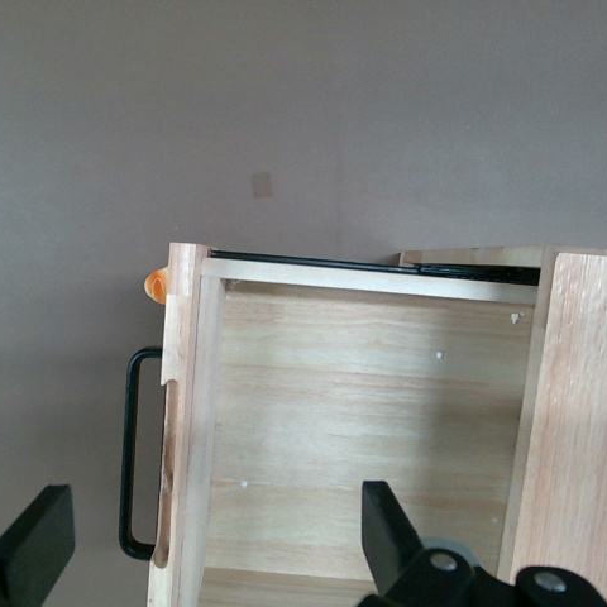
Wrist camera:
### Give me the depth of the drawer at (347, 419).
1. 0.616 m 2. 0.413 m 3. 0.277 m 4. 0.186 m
2. 0.413 m

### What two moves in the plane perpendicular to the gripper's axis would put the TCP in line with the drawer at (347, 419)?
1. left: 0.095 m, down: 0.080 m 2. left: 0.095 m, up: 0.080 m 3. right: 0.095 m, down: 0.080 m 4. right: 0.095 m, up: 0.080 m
3. right: 0.095 m, down: 0.080 m

